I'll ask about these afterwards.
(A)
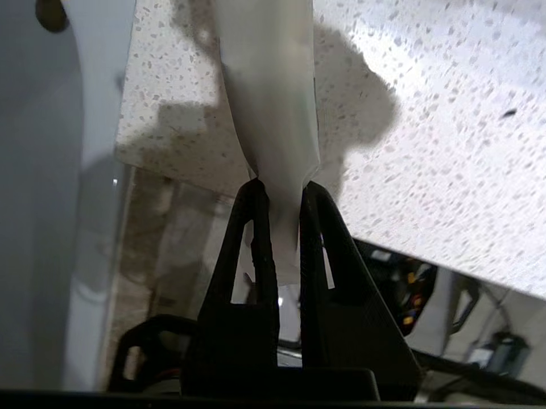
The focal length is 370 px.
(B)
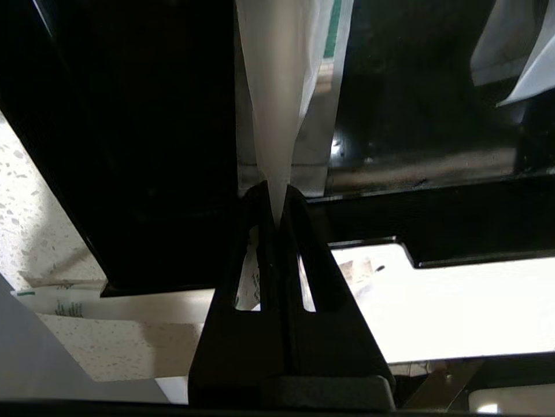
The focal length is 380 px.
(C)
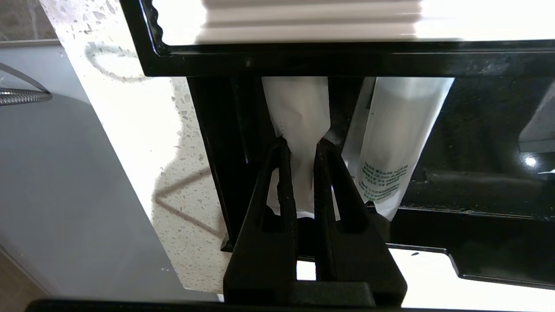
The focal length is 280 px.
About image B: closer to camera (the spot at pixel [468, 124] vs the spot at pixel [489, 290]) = spot at pixel [468, 124]
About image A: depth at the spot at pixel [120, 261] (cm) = 61.8
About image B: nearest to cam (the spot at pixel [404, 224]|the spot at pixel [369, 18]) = spot at pixel [369, 18]
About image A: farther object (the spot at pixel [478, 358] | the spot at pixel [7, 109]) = spot at pixel [478, 358]
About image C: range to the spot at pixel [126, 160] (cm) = 21.6
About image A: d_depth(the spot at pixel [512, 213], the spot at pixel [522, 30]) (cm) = 3.9
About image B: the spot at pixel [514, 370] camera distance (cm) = 42.8
